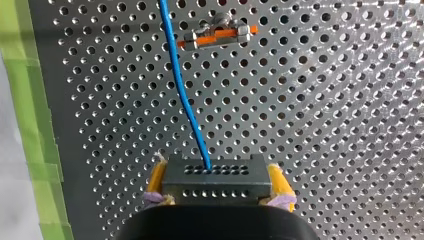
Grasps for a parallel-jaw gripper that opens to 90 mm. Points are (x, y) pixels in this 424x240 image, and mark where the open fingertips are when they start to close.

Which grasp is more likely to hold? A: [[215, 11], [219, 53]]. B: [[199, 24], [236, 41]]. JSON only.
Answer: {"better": "A", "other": "too_narrow"}

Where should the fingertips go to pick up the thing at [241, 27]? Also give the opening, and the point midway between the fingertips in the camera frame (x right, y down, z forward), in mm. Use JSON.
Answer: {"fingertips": [[213, 4], [221, 60]], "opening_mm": 31, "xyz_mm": [3, -56, 176]}

